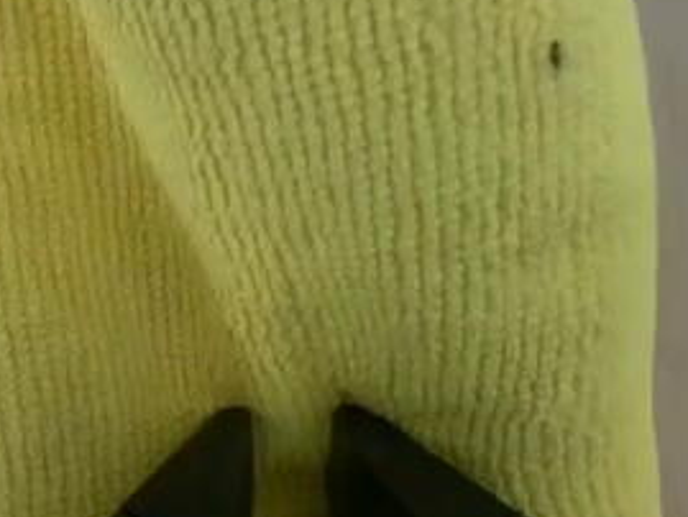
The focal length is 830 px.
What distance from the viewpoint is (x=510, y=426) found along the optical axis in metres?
0.096

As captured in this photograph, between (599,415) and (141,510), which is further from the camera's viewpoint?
(599,415)

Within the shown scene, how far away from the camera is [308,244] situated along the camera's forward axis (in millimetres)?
94

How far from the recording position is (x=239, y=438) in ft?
0.296

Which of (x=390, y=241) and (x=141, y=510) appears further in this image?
(x=390, y=241)

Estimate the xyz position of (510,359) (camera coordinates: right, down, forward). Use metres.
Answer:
(0.018, 0.011, 0.095)

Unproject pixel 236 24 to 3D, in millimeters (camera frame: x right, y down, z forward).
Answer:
(-12, -25, 89)

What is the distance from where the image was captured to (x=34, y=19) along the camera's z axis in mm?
96

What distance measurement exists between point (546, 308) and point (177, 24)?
0.051 meters

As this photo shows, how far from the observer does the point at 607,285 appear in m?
0.096

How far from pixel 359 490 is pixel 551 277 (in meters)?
0.031

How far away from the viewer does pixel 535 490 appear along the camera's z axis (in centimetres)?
9.7

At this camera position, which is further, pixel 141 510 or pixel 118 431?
pixel 118 431

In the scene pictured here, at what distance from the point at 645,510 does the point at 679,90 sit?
0.054 meters

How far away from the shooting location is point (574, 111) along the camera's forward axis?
0.306 ft

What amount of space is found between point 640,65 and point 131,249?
6.2cm

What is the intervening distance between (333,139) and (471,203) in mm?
16

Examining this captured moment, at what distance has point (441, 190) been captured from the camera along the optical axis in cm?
9.2

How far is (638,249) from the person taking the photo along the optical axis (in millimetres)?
99

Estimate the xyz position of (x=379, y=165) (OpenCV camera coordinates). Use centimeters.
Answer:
(0.3, -1.0, 9.1)

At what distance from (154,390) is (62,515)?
1.8 cm
